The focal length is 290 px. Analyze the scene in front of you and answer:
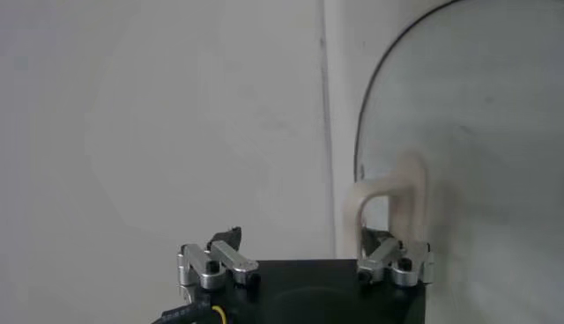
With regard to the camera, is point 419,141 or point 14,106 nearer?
point 419,141

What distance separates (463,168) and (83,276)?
487 millimetres

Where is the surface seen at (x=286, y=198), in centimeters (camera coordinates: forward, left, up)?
(43.8, -0.3, -5.1)

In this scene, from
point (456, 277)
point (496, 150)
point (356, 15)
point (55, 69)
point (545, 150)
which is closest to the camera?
point (545, 150)

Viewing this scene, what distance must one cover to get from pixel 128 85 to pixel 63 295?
31.4 cm

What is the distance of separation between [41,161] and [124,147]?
0.336 feet

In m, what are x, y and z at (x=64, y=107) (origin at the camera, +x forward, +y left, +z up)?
(0.358, 0.275, 0.071)

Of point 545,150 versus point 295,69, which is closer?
point 545,150

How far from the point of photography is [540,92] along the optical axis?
0.12m

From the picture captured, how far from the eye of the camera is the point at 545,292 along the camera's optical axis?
0.13 m

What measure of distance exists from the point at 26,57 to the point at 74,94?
61 millimetres

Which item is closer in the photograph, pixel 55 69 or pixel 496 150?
pixel 496 150

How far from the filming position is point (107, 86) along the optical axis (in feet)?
1.19

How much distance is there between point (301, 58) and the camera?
39.7 cm

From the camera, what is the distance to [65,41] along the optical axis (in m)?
0.34

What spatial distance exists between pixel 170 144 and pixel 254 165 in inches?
4.61

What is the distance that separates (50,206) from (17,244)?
0.07 metres

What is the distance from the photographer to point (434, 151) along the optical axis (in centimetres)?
19.7

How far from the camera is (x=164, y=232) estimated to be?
0.42 metres

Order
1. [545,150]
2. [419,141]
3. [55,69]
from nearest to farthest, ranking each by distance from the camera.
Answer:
[545,150] → [419,141] → [55,69]

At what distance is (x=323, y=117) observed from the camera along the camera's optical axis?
420 mm

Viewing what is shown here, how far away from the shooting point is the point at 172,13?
0.36 meters

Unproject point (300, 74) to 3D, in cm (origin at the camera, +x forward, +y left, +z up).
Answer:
(40.1, -2.2, 12.5)
